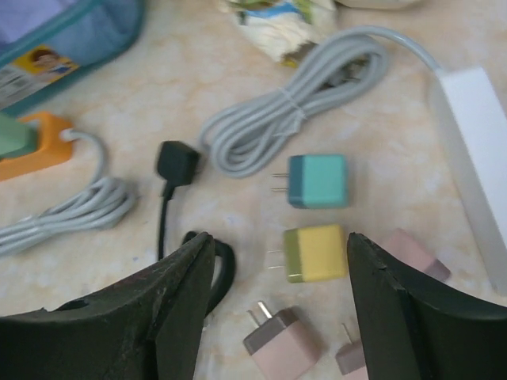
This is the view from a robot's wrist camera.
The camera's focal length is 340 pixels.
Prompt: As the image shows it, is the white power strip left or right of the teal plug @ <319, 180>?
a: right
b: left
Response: a

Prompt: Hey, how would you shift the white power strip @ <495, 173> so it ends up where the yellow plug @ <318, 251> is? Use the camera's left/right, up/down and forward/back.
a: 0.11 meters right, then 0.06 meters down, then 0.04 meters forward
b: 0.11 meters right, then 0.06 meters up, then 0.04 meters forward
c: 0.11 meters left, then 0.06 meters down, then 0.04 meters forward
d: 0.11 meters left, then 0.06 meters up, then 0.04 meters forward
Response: c

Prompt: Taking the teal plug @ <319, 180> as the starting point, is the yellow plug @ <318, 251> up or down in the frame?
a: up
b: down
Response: b

